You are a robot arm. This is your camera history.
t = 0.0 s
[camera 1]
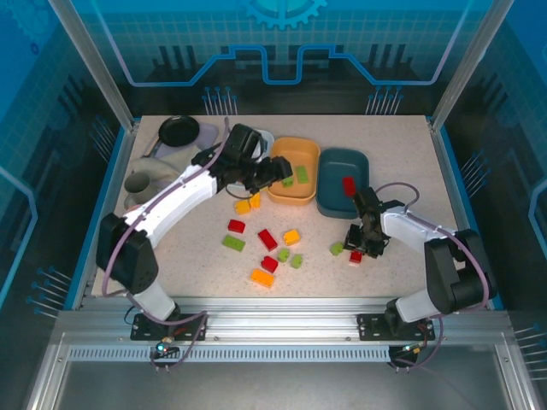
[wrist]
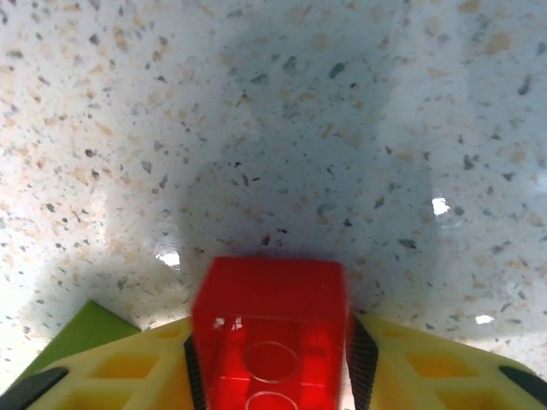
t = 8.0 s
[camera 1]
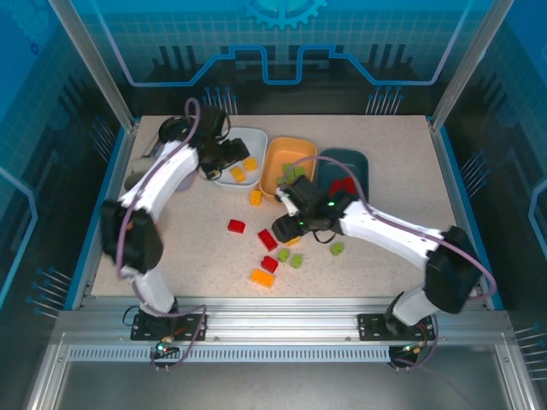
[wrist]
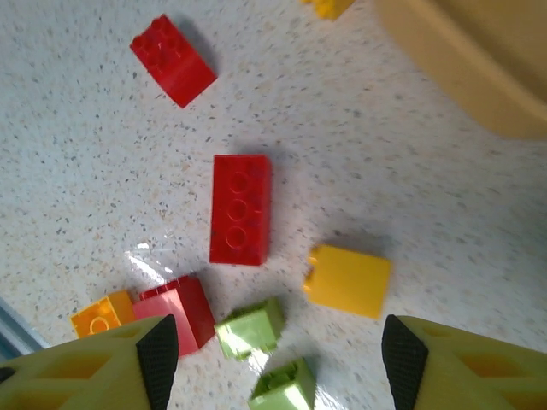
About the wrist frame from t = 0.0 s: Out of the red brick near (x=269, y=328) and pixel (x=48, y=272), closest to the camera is the red brick near (x=269, y=328).
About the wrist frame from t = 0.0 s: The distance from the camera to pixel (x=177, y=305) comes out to 0.097 m.
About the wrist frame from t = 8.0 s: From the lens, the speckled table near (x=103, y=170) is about 0.235 m away.
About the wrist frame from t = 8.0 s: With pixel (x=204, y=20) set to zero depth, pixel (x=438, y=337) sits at -0.152 m.
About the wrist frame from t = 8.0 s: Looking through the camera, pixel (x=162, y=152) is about 0.228 m away.
